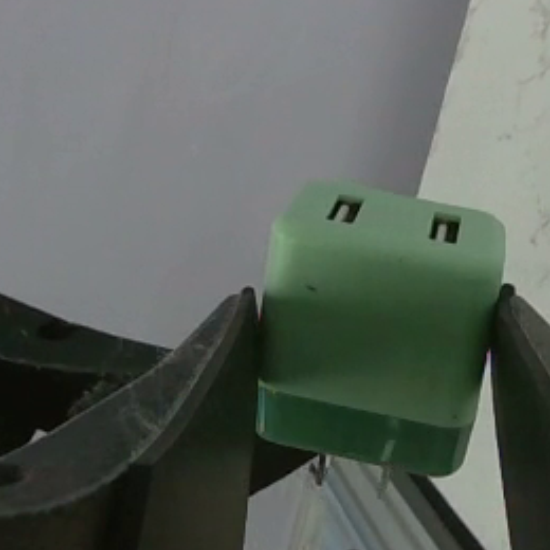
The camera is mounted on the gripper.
How wide is the green adapter from the gripper's point of view?
Something like 3.8 cm.

